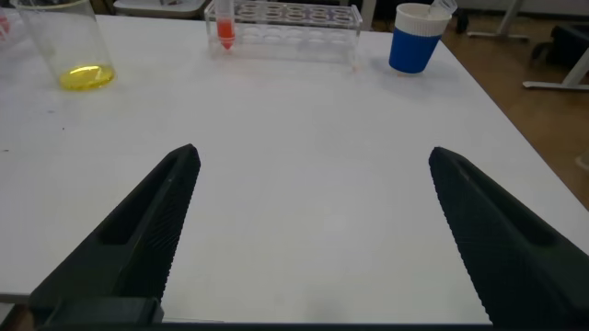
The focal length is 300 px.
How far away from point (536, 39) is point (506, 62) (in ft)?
2.535

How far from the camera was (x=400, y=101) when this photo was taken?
1.389 ft

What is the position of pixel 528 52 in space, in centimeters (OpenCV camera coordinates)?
(200.0, -97.9, 249.7)

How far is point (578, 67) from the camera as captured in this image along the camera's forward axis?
1.906m

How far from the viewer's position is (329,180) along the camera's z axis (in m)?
0.308

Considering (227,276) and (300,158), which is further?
(300,158)

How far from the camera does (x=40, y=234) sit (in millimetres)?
248

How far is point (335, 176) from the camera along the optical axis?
0.313 metres

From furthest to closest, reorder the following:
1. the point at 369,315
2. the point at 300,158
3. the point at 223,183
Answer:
the point at 300,158, the point at 223,183, the point at 369,315

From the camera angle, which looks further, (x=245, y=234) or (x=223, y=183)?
(x=223, y=183)

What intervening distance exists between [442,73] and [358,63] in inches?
5.44

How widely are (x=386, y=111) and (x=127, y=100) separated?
1.146ft

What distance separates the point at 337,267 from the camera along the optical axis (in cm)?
24.0

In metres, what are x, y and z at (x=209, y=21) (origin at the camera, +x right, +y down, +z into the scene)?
(-0.137, -0.244, 0.493)

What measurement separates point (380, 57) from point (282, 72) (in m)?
0.187

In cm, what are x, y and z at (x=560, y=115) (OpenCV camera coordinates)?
(163.8, -32.5, 180.7)

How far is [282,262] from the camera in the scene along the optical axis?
0.241m

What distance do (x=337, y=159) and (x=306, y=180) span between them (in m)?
0.049

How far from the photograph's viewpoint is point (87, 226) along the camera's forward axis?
25.6 cm

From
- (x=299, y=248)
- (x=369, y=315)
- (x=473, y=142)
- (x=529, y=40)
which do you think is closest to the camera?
(x=369, y=315)

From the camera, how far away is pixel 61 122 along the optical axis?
14.05 inches

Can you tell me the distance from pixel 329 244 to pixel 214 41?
16.27 inches
